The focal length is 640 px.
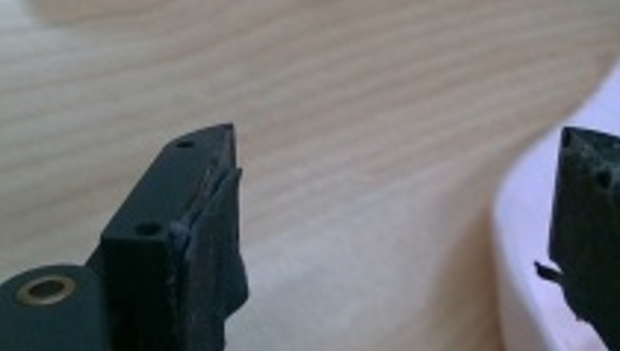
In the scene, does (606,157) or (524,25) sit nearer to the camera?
(606,157)

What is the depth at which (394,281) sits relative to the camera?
145 millimetres

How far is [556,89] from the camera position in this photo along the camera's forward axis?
20.3 cm

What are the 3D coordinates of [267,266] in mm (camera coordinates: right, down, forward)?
(-9, 20, 138)

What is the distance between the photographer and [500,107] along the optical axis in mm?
190

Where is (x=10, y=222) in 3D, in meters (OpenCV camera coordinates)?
(-0.059, 0.009, 0.128)

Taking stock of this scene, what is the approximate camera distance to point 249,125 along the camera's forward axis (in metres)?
0.159

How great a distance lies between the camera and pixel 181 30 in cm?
17.2

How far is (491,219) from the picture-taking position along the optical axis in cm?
15.2

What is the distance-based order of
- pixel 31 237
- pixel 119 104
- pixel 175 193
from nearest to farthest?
1. pixel 175 193
2. pixel 31 237
3. pixel 119 104

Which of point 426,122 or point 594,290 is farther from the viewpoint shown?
point 426,122

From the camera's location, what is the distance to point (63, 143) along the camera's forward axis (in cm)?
14.2

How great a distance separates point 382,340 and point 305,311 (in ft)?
0.057

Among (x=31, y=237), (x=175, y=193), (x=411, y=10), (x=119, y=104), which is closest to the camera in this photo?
(x=175, y=193)

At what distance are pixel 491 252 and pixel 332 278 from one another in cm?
4.3

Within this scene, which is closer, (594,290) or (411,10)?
(594,290)

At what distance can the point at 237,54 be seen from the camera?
0.566ft

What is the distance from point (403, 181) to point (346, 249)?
0.027 meters

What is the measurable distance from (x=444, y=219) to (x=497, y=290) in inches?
0.83

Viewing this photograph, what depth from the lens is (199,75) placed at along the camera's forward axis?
6.48 inches

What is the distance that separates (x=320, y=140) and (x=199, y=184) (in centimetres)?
8.2

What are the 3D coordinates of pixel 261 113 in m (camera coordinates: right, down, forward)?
(-0.012, -0.016, 0.163)

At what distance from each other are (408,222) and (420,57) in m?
0.061
